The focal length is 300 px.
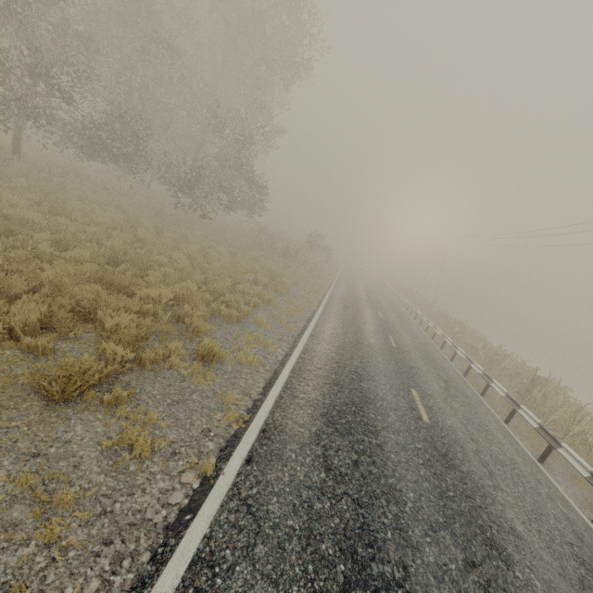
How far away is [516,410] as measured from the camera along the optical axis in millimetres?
9953

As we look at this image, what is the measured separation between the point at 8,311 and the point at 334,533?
6.07m

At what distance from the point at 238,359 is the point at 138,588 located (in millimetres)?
4435

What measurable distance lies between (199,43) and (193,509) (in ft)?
81.5

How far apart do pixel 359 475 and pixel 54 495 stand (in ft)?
12.5

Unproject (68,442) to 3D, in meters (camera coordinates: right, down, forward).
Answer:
(-2.65, 1.69, 3.44)

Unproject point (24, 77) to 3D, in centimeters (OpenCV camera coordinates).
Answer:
(-1097, -884, 1196)

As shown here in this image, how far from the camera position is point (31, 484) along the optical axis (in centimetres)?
291

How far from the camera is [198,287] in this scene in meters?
10.2

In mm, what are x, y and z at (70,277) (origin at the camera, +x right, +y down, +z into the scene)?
(-4922, -414, 6469)

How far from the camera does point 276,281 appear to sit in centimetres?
1590

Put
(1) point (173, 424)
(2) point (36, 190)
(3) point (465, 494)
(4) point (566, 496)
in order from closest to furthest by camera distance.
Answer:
(1) point (173, 424) → (3) point (465, 494) → (4) point (566, 496) → (2) point (36, 190)

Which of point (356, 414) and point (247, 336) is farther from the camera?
point (247, 336)

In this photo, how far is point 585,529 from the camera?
237 inches

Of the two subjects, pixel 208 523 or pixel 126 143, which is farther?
pixel 126 143

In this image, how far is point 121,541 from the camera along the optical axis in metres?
2.77

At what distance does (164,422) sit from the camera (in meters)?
4.19

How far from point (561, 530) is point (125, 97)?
2607 centimetres

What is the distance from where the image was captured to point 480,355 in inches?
699

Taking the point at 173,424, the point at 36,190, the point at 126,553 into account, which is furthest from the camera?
the point at 36,190

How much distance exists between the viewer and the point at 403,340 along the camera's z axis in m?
15.0

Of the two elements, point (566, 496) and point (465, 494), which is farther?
point (566, 496)
